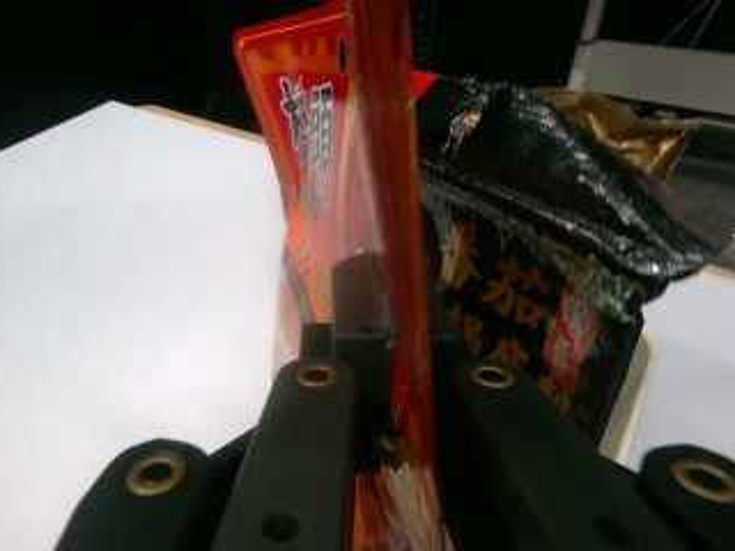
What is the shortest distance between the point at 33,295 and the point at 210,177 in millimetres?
215

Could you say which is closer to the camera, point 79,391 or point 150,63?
point 79,391

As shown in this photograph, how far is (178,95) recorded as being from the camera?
1.602 meters

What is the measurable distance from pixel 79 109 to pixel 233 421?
1328 millimetres

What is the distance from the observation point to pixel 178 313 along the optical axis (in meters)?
0.383

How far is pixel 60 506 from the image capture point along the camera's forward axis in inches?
10.63

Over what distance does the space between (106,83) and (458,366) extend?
5.192 feet

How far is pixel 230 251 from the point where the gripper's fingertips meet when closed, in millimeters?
350

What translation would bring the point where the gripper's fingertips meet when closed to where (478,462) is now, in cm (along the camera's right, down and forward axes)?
(1.5, 1.7, -5.0)

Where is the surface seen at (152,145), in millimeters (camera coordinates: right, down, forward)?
(-269, -162, 602)

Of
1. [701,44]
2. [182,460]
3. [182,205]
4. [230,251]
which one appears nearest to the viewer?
[182,460]

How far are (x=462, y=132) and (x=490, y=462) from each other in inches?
5.00

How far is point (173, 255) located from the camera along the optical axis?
43.6cm

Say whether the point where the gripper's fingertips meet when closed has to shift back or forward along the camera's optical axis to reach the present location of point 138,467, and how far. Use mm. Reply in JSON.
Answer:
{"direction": "back", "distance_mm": 58}

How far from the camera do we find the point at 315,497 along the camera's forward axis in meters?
0.050

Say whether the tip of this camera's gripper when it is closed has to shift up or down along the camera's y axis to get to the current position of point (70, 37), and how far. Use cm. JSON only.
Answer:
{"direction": "up", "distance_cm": 61.7}

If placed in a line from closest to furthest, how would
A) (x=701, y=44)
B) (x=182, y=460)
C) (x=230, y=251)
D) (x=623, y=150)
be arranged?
(x=182, y=460), (x=623, y=150), (x=230, y=251), (x=701, y=44)

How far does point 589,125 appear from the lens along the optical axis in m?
0.206

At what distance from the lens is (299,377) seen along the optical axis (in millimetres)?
71

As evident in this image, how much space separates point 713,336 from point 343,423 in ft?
1.230

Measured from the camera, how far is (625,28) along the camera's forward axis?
162.8 centimetres

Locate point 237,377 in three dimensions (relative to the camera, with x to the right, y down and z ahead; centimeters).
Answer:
(-8.9, 7.0, 33.6)

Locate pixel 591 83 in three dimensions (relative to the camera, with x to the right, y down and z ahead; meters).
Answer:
(0.671, -0.579, 1.561)

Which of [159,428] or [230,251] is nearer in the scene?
[159,428]

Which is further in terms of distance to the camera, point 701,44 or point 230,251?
point 701,44

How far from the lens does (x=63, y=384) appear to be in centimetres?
33.3

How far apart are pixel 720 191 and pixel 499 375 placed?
1.858 meters
